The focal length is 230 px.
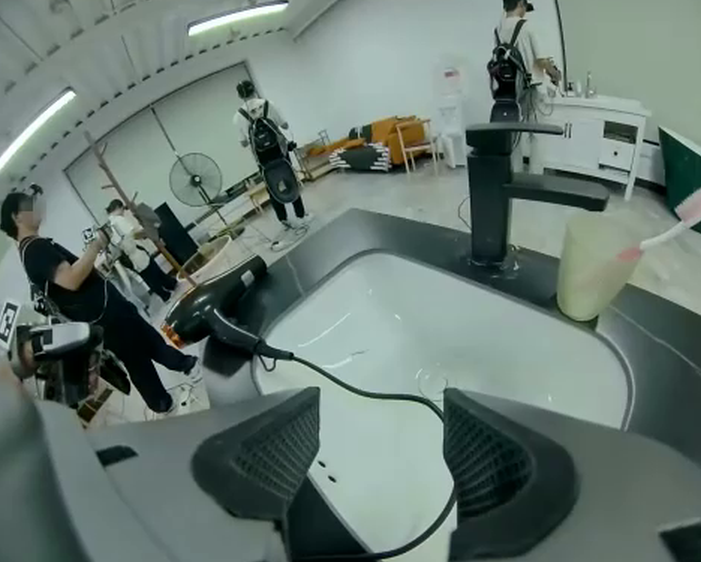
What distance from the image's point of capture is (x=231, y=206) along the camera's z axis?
3.777m

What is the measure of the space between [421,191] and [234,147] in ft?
11.167

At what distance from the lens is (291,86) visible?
3406 mm

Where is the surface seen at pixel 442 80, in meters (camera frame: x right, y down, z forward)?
(0.937, -2.238, 1.889)

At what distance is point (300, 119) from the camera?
3.771 m

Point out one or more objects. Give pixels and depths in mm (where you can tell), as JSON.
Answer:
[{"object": "angular black tap", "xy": [502, 182], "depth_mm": 202}, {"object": "dark matte counter", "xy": [689, 354]}, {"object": "pale cup", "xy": [590, 266], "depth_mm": 140}, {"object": "glossy white rounded basin", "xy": [396, 309]}, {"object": "thin black cord", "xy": [378, 394]}]

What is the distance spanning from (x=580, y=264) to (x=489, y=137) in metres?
0.156

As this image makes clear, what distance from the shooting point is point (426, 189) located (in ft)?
7.307

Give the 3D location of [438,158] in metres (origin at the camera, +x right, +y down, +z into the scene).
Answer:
(1.186, -1.740, 2.799)

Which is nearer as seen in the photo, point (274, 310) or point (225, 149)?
point (274, 310)

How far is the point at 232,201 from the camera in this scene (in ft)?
12.396

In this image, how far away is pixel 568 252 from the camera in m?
0.161

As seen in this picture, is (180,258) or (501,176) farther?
(180,258)

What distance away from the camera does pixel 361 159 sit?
3158 mm

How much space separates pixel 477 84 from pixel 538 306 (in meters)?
2.921

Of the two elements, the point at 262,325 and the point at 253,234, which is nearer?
the point at 262,325

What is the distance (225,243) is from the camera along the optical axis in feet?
6.823

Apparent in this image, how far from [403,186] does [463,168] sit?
779mm
